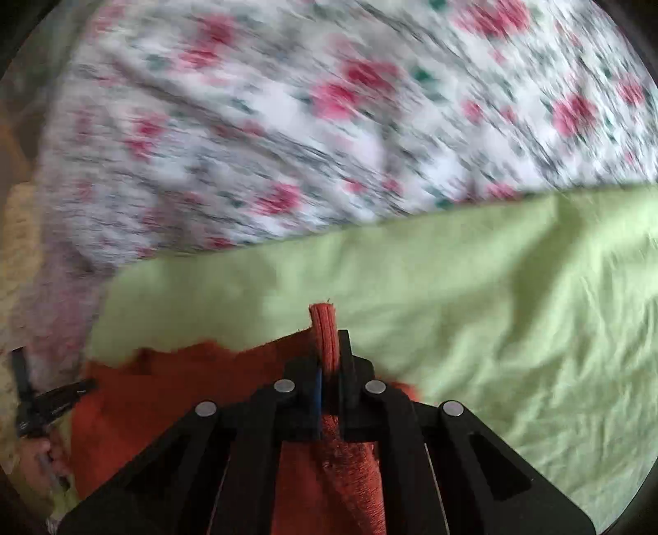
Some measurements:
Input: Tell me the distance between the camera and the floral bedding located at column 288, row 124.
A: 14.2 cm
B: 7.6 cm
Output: A
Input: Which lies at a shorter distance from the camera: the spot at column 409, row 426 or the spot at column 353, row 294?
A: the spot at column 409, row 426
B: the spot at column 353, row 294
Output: A
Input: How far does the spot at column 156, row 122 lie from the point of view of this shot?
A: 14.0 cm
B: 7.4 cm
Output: A
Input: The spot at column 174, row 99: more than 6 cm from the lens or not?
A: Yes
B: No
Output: A
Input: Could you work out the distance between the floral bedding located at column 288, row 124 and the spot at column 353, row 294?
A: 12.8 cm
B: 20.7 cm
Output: A
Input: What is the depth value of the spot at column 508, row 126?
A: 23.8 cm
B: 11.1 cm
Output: B
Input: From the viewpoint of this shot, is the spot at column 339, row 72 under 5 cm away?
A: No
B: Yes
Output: A
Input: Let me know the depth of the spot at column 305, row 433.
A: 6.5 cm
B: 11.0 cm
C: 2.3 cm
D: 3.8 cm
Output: A
